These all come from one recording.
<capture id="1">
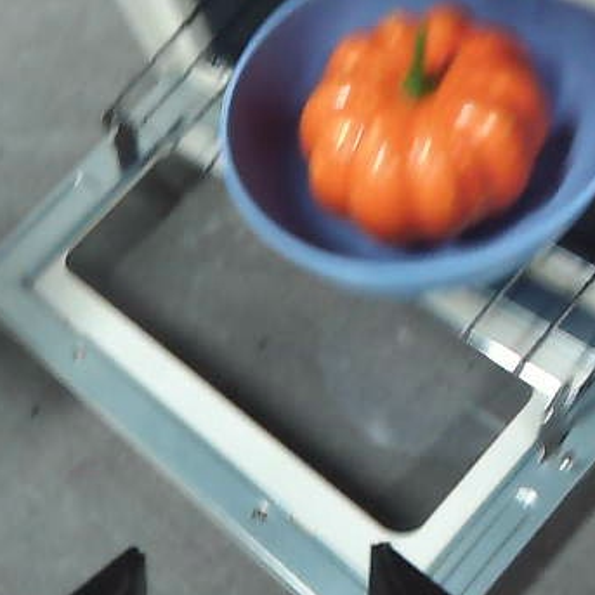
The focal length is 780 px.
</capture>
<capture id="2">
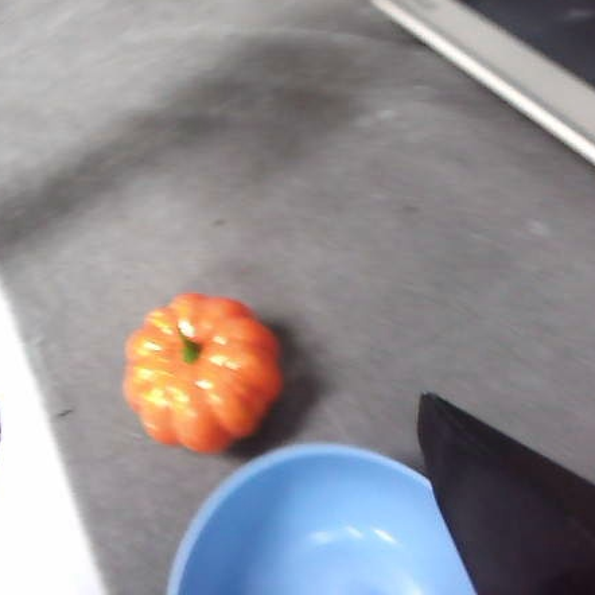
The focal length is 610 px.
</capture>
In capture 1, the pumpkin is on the right.
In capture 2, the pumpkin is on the left.
